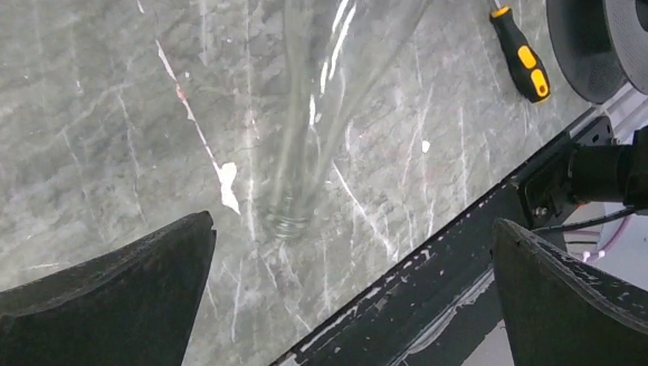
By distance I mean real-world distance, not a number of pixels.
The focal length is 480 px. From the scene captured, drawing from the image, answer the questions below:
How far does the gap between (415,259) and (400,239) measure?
0.079 feet

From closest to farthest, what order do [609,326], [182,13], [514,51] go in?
[609,326]
[182,13]
[514,51]

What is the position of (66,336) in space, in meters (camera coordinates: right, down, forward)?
(-0.042, 0.025, 0.083)

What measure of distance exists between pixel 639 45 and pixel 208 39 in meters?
0.463

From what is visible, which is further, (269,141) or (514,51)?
(514,51)

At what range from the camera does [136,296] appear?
10.6cm

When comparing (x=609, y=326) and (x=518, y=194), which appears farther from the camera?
(x=518, y=194)

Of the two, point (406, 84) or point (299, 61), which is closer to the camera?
point (299, 61)

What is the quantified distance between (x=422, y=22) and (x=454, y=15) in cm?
4.2

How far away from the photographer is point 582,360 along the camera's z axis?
0.083m

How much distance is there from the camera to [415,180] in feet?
1.317

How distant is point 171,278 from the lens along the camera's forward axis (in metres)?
0.124

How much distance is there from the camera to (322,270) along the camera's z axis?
1.160 ft

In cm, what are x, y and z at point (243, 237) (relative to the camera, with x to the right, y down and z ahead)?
(-5.2, 3.5, 32.1)

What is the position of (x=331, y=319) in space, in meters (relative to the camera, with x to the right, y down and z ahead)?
(0.006, 0.101, 0.361)

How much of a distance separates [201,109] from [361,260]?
16.2 centimetres

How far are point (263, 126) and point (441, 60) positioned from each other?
7.27 inches

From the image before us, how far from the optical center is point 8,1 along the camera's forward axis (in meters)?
0.253

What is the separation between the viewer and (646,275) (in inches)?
25.05

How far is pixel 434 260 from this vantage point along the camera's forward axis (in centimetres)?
41.3

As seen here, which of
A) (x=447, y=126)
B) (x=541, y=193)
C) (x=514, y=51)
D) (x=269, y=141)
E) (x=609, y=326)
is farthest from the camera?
(x=541, y=193)

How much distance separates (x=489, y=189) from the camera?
0.454 meters

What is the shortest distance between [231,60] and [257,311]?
0.165 m
